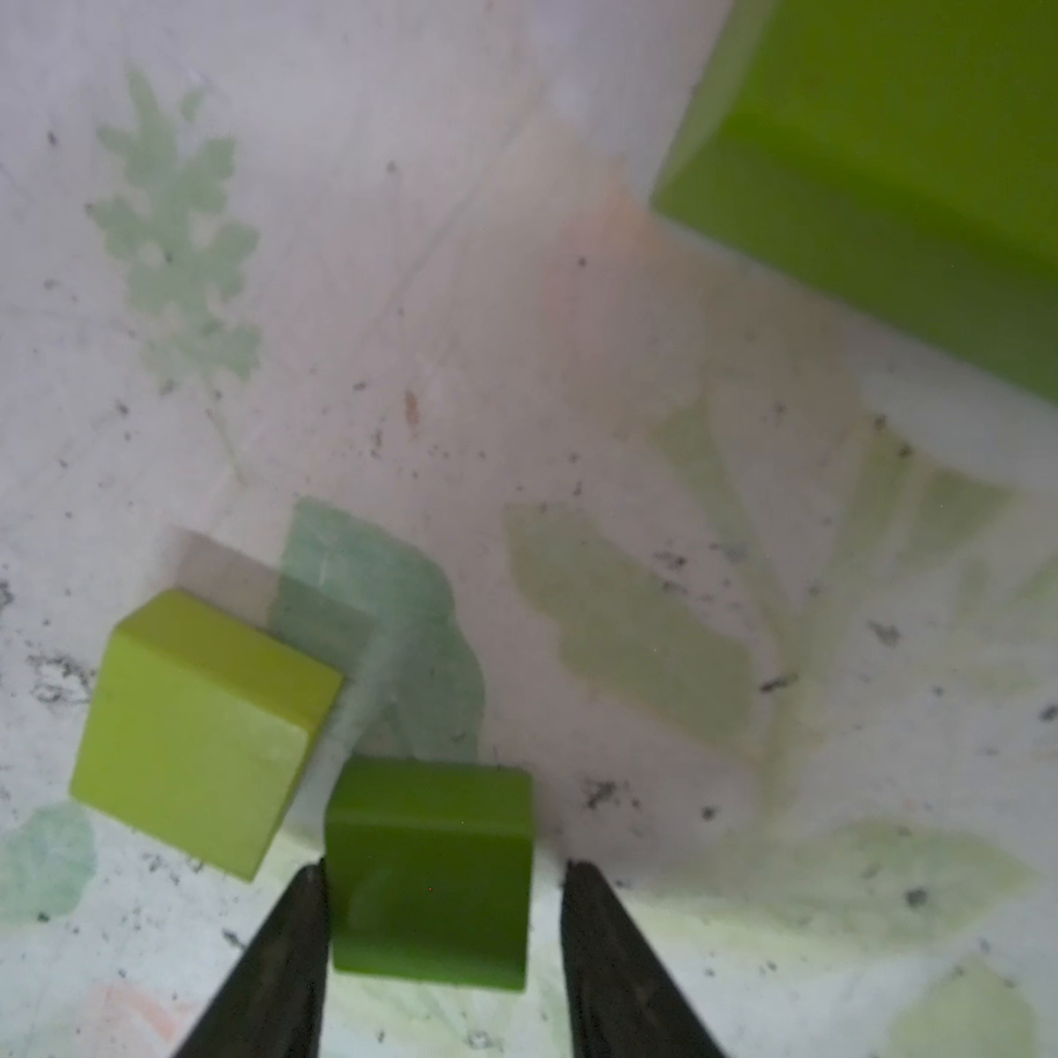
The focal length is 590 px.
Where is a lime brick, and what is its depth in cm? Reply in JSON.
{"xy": [1036, 183], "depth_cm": 4.2}
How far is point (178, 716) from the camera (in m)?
0.081
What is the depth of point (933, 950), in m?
0.096
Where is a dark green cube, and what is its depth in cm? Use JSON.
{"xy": [432, 880], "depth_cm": 8.6}
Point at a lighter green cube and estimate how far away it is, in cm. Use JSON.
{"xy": [203, 724], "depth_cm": 8.1}
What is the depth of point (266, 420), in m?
0.083
